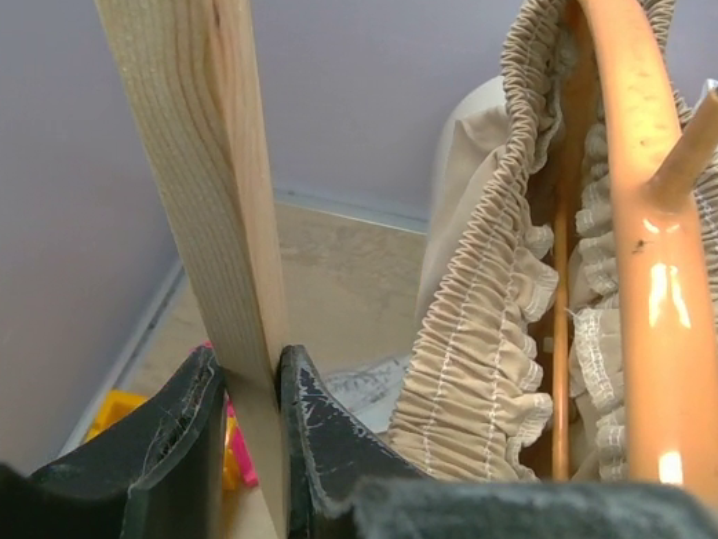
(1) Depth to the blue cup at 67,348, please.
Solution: I can't see the blue cup here.
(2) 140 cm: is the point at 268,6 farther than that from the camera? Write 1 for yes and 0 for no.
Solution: 0
